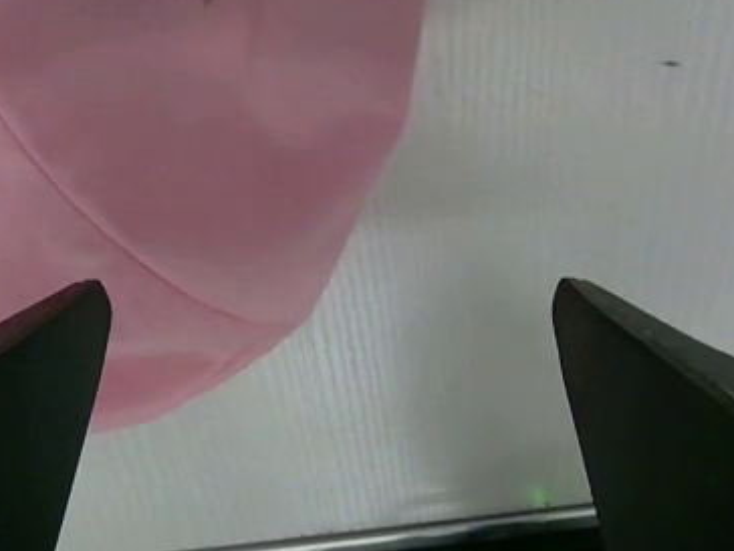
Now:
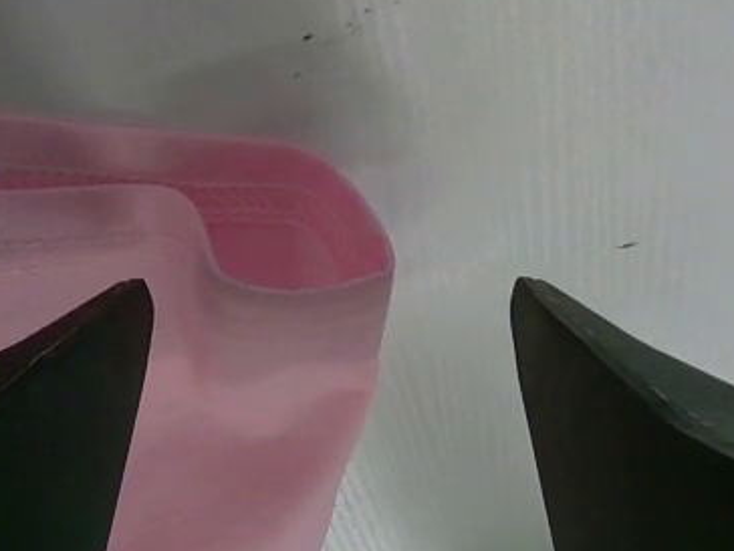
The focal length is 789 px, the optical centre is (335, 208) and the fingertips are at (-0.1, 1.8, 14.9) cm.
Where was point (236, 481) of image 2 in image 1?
[251, 179]
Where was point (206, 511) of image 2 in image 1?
[218, 199]
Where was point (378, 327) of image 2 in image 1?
[416, 30]
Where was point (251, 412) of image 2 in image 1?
[279, 112]
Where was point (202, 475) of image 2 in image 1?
[223, 164]
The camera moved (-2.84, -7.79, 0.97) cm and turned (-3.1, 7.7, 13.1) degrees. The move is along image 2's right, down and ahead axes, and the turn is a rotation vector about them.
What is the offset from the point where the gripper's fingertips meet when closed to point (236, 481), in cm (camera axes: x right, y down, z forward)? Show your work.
Same point in image 1: (251, 179)
Lens distortion: small
With the camera's turn undone = (251, 179) rotated by (3.1, -7.7, -13.1) degrees = (133, 168)
Parallax in y = 168 - 481 = -313 px
Pixels from centre = 168 - 208 = -40 px
Depth = (focal length · move down - pixels from centre · move ahead) / parallax = (789 · (-7.79) - (-40) · 0.97) / (-313) = (-6146.31 - (-38.8)) / (-313) = -6107.51 / (-313) = 19.5 cm
Right of the camera = (x - centre x) · depth / focal length = (236 - 335) · 19.5 / 789 = -2.4 cm
Down from the camera = (y - centre y) · depth / focal length = (481 - 208) · 19.5 / 789 = 6.7 cm
From the fingertips = (right, down, depth) - fingertips = (-2.4, 6.7, 19.5) - (-0.1, 1.8, 14.9) = (-2.3, 4.9, 4.6) cm
If I closed now, would that point be between the fingertips? no
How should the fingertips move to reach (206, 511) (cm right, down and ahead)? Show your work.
Same point in image 1: (218, 199)
Lens distortion: small
With the camera's turn undone = (218, 199) rotated by (3.1, -7.7, -13.1) degrees = (104, 196)
Parallax in y = 196 - 511 = -315 px
Pixels from centre = 196 - 208 = -12 px
Depth = (focal length · move down - pixels from centre · move ahead) / parallax = (789 · (-7.79) - (-12) · 0.97) / (-315) = (-6146.31 - (-11.64)) / (-315) = -6134.67 / (-315) = 19.5 cm
Right of the camera = (x - centre x) · depth / focal length = (206 - 335) · 19.5 / 789 = -3.2 cm
Down from the camera = (y - centre y) · depth / focal length = (511 - 208) · 19.5 / 789 = 7.5 cm
From the fingertips = (right, down, depth) - fingertips = (-3.2, 7.5, 19.5) - (-0.1, 1.8, 14.9) = (-3.1, 5.7, 4.6) cm
If I closed now, would that point be between the fingertips? no
